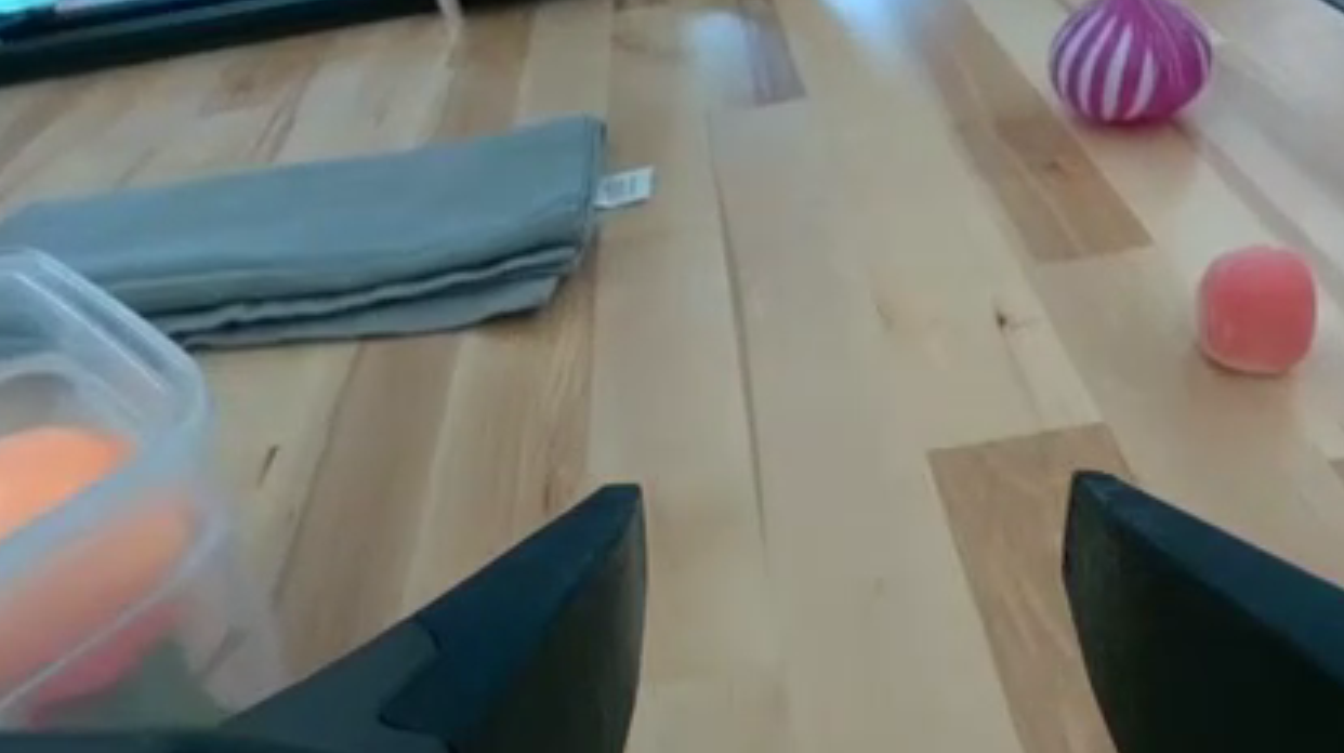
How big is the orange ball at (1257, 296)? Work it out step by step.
Actual size ~ 3.2 cm
Edge pixels: (1257, 248), (1257, 371)
Apparent size = 371 - 248 = 123 px
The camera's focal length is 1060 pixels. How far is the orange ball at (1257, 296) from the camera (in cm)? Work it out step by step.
Depth = focal length * actual size / apparent size = 1060 * 3.2 / 123 = 27.6 cm
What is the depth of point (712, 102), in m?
0.47
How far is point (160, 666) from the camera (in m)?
0.19
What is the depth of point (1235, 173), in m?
0.36
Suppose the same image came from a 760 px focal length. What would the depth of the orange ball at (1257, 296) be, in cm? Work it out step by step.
Depth = focal length * actual size / apparent size = 760 * 3.2 / 123 = 19.8 cm
